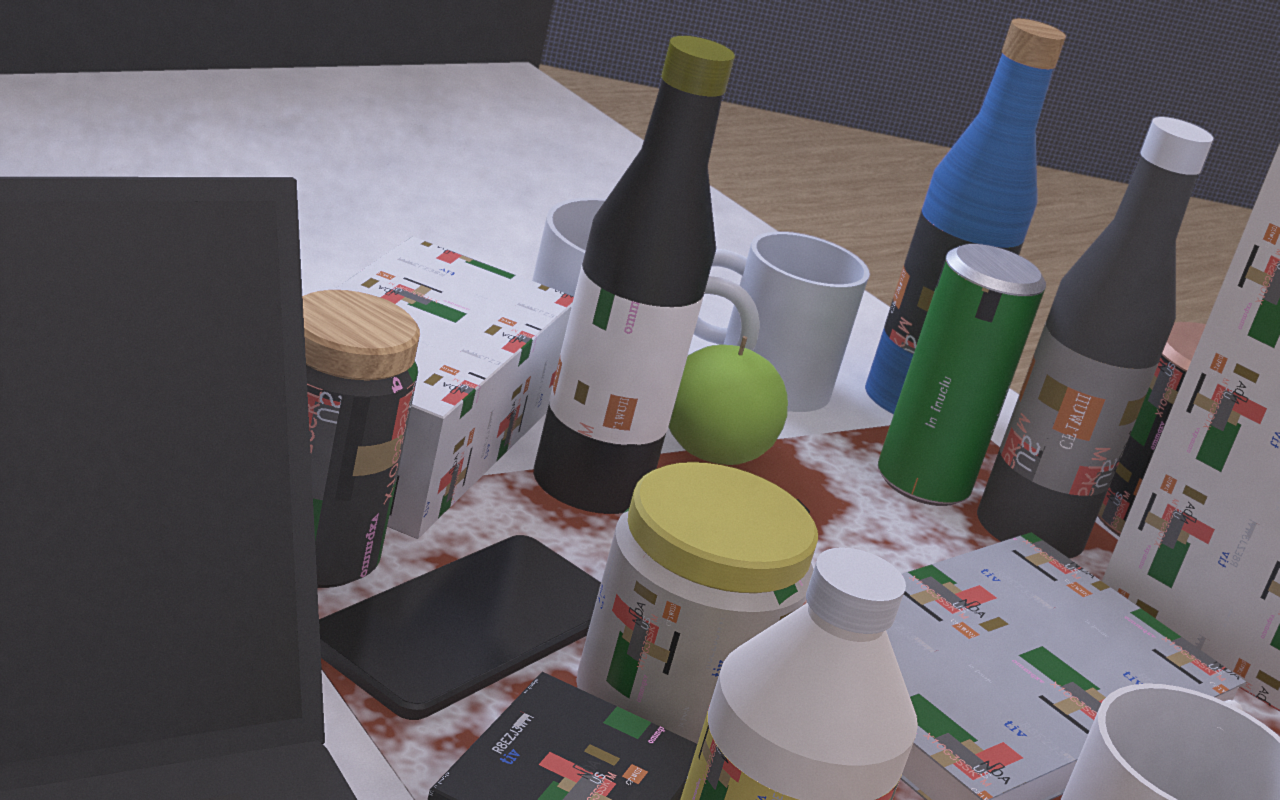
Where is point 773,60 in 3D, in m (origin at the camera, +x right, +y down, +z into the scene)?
(0.236, -0.600, 3.467)

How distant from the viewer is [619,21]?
11.207ft

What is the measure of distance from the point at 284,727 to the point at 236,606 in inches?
1.99

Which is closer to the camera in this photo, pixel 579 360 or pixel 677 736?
pixel 677 736

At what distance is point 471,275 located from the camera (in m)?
1.01

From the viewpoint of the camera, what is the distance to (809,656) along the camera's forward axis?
2.078ft

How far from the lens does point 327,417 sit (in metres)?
0.81

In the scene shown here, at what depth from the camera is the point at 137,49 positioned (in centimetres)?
132.6

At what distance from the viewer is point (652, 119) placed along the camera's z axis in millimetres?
894

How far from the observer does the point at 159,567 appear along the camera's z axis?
71.1cm

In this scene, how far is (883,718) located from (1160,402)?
1.484 feet

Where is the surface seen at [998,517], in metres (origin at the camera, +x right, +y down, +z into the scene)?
(0.188, 0.062, 1.030)

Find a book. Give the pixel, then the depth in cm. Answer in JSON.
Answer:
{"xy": [1023, 668], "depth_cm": 88.9}

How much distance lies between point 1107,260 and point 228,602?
47.4cm

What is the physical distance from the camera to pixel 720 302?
1.22 metres

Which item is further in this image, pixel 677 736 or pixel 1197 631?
pixel 1197 631

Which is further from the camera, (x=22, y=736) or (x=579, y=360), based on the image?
(x=579, y=360)

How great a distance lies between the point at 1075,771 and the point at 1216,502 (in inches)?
8.60

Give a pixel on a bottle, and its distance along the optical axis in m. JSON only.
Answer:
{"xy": [1096, 355], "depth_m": 0.973}
